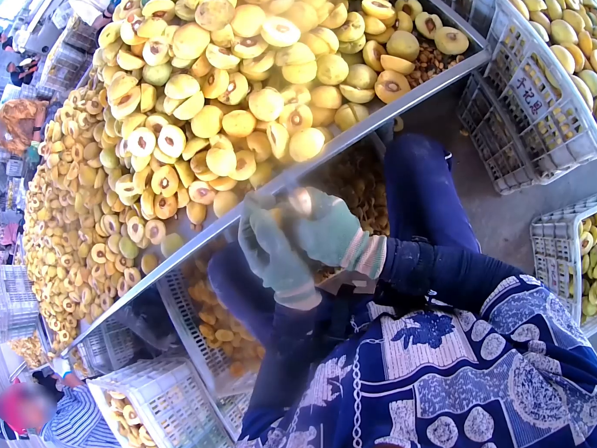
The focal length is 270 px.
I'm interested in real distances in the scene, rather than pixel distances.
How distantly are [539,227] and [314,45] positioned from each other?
843 mm

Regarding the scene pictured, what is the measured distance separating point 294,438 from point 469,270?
0.260 m

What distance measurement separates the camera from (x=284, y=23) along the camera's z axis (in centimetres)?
33.7

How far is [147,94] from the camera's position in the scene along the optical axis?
390 mm

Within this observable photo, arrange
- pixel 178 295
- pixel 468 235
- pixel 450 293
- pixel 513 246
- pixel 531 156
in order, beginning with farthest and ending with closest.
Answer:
1. pixel 178 295
2. pixel 513 246
3. pixel 531 156
4. pixel 468 235
5. pixel 450 293

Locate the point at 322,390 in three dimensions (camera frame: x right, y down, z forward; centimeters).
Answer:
(2.5, 17.7, 24.3)

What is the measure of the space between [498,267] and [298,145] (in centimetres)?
34.2

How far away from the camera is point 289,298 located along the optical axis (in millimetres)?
331

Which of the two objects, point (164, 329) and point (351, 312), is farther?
point (164, 329)

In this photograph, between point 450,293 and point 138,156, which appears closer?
point 450,293

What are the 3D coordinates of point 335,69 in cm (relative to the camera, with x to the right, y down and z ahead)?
(6.3, -26.1, 39.2)

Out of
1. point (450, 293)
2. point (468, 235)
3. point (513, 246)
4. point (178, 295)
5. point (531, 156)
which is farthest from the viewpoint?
point (178, 295)

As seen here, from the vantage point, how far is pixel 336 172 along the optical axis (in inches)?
27.81

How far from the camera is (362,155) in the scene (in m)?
0.709

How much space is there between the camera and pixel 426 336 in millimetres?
241

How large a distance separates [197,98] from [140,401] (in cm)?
74.5

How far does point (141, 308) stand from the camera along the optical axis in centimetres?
94.0

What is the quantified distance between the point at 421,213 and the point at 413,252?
0.111 m

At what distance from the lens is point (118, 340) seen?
104.5cm

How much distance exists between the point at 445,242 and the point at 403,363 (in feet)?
0.711

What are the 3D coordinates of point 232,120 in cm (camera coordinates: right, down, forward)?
(-11.3, -17.7, 42.4)

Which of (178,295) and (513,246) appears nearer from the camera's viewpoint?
(513,246)

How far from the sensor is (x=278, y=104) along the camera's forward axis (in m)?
0.418
